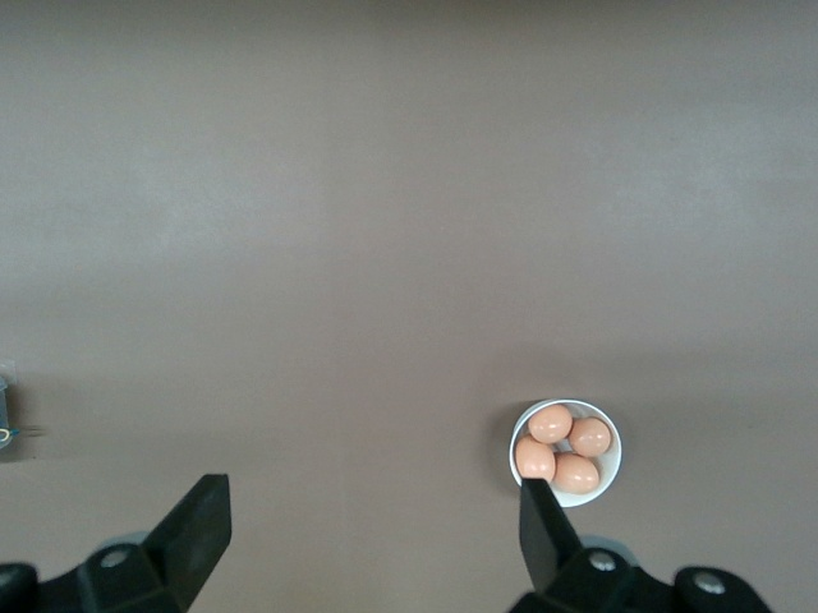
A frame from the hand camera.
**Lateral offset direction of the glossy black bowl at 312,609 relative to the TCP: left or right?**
I can't tell, because I don't see any glossy black bowl.

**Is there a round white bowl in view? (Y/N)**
Y

